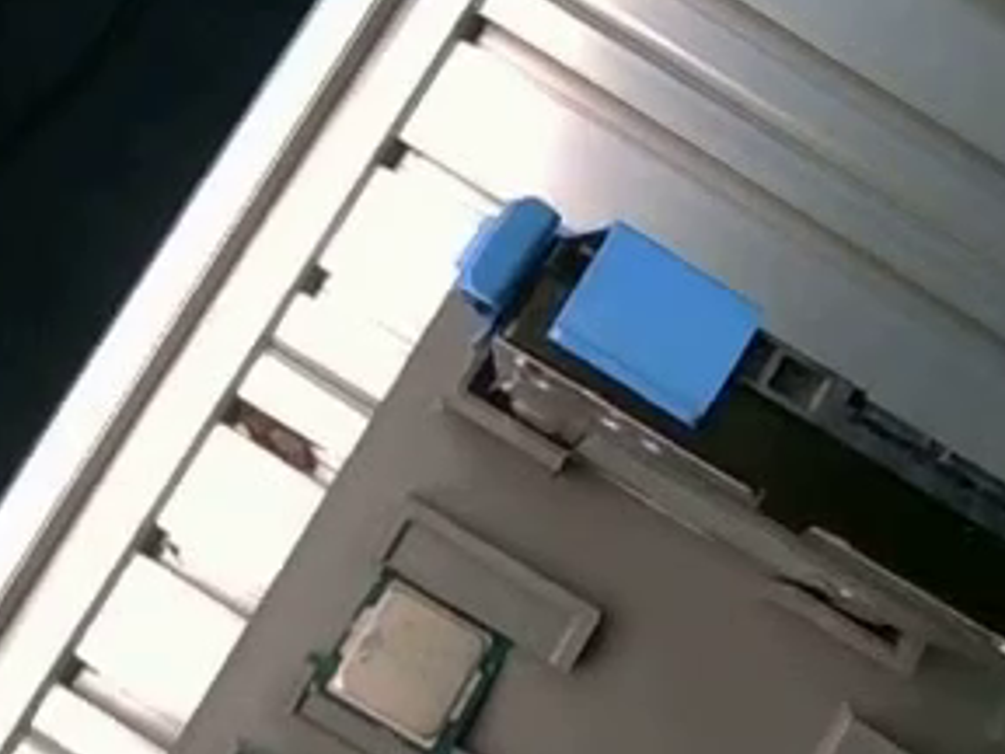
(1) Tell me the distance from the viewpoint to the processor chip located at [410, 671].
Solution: approximately 34.3 centimetres
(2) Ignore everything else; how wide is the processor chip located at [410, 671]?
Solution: approximately 3.6 centimetres
